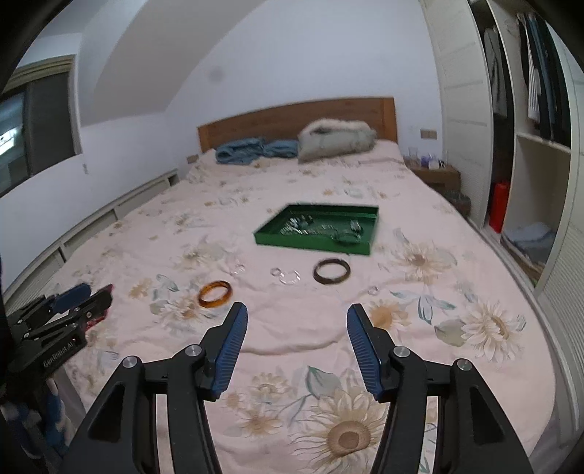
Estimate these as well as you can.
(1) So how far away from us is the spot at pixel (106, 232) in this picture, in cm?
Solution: 95.6 cm.
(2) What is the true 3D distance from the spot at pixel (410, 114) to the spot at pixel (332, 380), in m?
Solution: Estimated: 2.091 m.
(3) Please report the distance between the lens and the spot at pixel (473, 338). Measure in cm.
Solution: It's 23.8 cm away.
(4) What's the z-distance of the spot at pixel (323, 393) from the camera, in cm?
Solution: 24.2 cm from the camera.
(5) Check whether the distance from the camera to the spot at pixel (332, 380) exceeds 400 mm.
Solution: No
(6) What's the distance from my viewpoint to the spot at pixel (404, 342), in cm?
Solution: The spot at pixel (404, 342) sits about 27.8 cm away.
